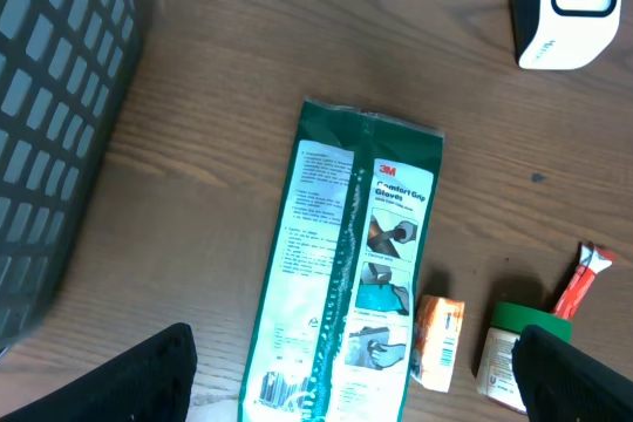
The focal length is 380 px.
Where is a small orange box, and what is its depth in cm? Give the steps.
Pixel: (438, 321)
Edge pixels: (426, 387), (443, 297)
Size in pixels = sqrt((443 - 426)**2 + (387 - 297)**2) = 92 px
True size ~ 7.5 cm
Depth = focal length * true size / size in pixels = 380 * 7.5 / 92 = 31.0 cm
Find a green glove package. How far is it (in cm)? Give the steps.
Pixel: (327, 367)
Edge pixels: (269, 260), (415, 285)
Size in pixels = sqrt((415 - 269)**2 + (285 - 260)**2) = 148 px
True size ~ 12.9 cm
Depth = focal length * true size / size in pixels = 380 * 12.9 / 148 = 33.1 cm
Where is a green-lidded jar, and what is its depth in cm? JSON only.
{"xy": [515, 315], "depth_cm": 34.7}
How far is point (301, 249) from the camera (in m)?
0.322
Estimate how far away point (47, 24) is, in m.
0.226
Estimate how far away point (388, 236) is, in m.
0.332
